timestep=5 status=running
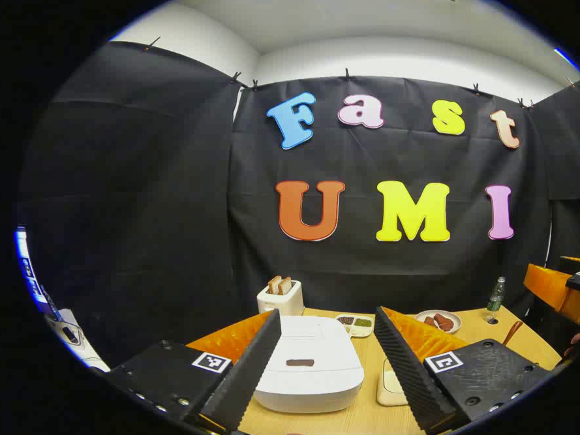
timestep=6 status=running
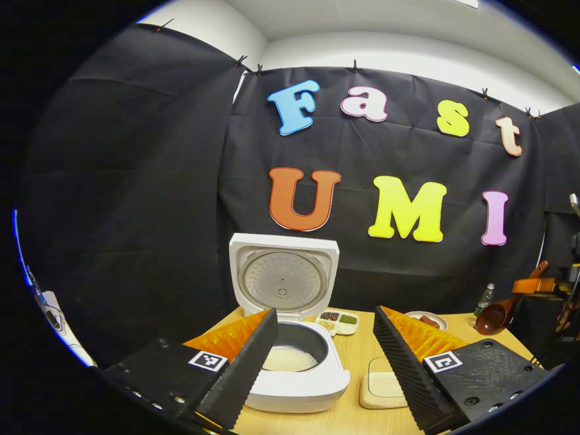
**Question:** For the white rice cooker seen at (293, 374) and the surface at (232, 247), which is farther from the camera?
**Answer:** surface at (232, 247)

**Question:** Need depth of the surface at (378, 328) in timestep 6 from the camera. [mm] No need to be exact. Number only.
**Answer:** 119

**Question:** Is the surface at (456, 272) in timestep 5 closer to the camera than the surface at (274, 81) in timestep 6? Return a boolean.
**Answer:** True

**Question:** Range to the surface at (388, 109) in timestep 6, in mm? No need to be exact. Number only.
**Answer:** 772

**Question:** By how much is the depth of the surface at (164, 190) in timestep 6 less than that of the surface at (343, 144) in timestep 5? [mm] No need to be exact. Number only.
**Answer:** 160

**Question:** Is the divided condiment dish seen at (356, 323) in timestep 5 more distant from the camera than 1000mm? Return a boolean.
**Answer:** False

